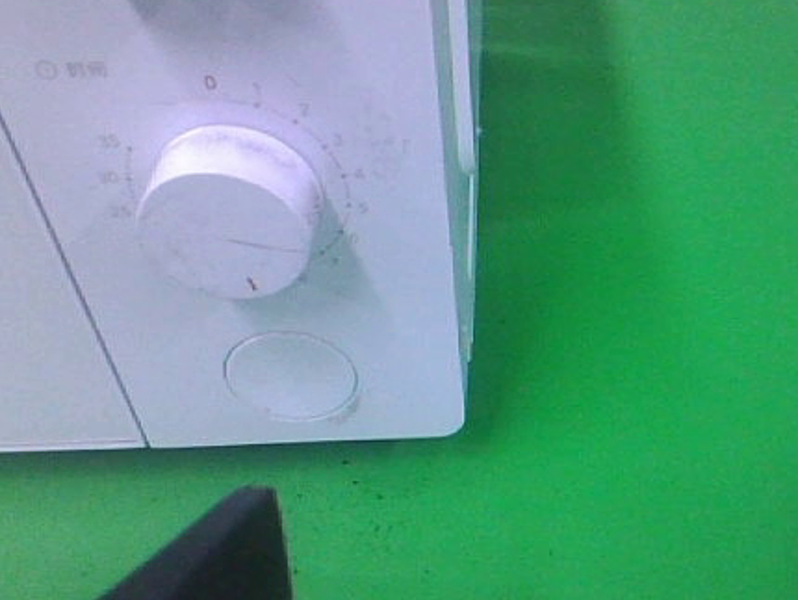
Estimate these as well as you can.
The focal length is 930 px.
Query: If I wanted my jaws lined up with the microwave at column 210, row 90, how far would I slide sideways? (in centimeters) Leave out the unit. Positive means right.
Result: -6.6
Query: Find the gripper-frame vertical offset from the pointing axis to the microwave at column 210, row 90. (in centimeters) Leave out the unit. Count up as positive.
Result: 4.3
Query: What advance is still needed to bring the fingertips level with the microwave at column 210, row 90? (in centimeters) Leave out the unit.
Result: 10.0
